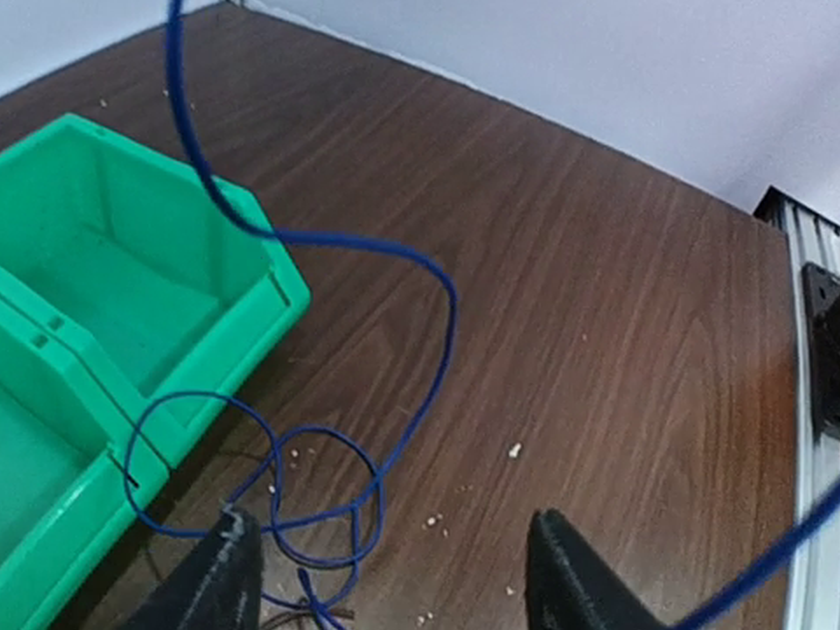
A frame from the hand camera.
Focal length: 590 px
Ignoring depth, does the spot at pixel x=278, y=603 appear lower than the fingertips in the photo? Yes
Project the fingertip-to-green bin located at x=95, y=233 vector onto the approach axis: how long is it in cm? 25.2 cm
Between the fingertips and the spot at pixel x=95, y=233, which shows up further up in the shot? The spot at pixel x=95, y=233
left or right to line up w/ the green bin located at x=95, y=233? Left
